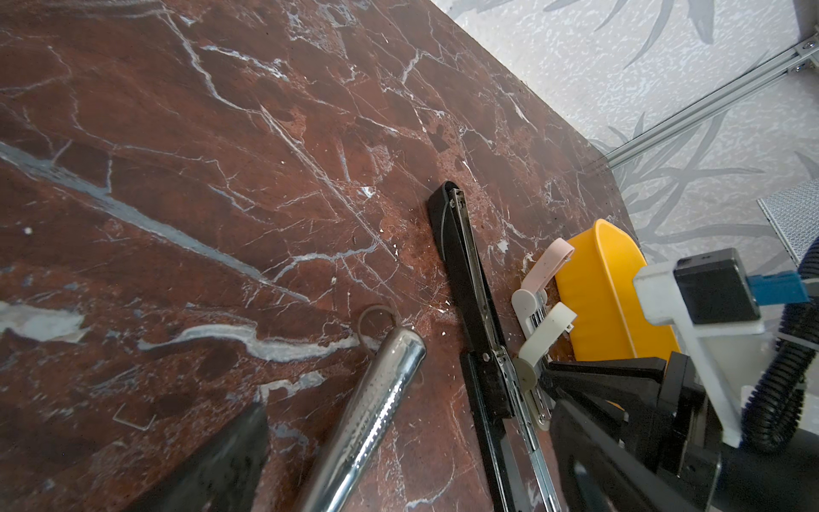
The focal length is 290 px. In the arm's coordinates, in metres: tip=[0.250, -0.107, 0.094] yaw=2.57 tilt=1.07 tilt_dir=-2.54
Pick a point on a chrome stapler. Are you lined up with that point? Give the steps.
Chrome stapler: at (377, 398)
Where the gripper would land if lowered vertically: (312, 419)
Offset right in the image ≈ 0.022 m
Offset up in the image ≈ 0.008 m
Image right, in the arm's axes = (cos(yaw), sin(yaw)) = (cos(2.57), sin(2.57)) = (-0.841, 0.541)
Image up, in the arm's axes = (-sin(yaw), cos(yaw)) = (-0.541, -0.841)
Move = offset right × image right + offset up × image up = 0.022 × (-0.841, 0.541) + 0.008 × (-0.541, -0.841) = (-0.023, 0.005) m
New position = tip + move = (0.250, -0.107) + (-0.023, 0.005) = (0.227, -0.102) m
Length of the move = √((-0.023)² + 0.005²) = 0.024 m
Lined up (within 0.02 m)? 0.024 ≥ 0.02, so no
